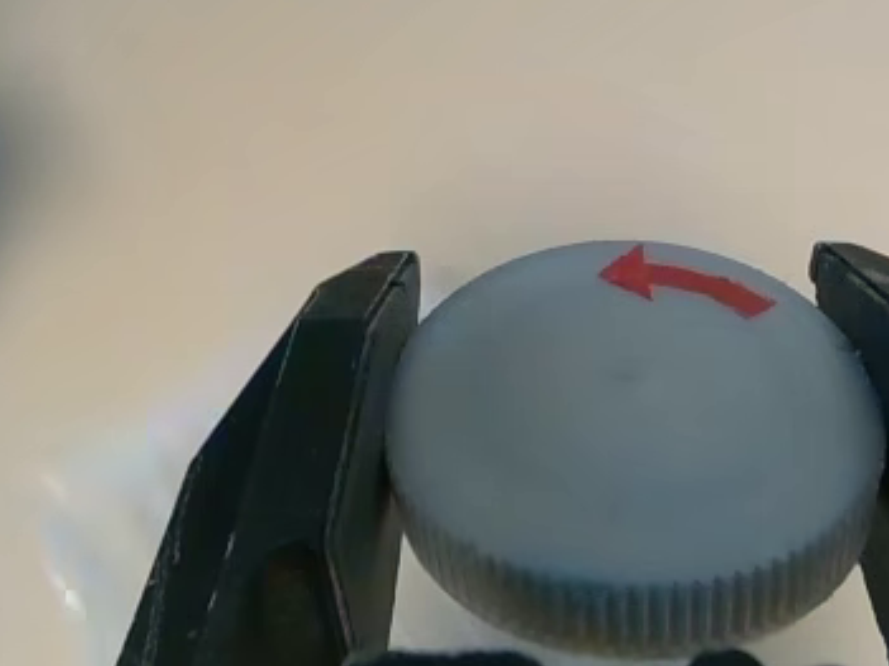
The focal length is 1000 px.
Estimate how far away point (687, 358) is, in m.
0.103
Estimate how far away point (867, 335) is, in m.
0.109
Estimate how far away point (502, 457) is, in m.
0.094
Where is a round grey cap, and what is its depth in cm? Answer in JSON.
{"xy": [636, 439], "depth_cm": 9.5}
